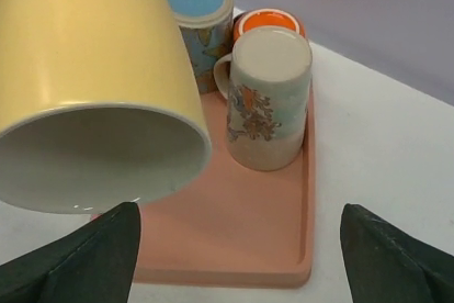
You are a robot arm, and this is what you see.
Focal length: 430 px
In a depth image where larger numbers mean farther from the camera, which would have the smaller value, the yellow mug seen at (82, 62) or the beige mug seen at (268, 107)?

The yellow mug.

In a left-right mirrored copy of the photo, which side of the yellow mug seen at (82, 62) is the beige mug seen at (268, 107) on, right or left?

Left.

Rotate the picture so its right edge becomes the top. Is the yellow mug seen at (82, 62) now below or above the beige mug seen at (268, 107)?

Below.

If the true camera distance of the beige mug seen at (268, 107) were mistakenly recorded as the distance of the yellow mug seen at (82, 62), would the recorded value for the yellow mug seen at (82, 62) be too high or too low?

Too high.

